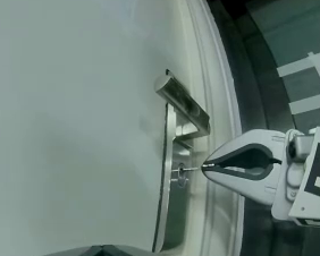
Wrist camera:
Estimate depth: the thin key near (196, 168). 32.1 centimeters.
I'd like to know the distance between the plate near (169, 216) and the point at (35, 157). 20.4 centimeters.
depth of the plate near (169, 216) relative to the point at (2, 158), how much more 14.0 centimeters.
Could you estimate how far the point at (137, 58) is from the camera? 29.6 centimeters.
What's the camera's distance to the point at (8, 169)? 10.3 centimeters.
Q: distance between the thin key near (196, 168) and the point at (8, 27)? 35.1 centimeters.
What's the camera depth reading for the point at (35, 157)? 12.6 centimeters.
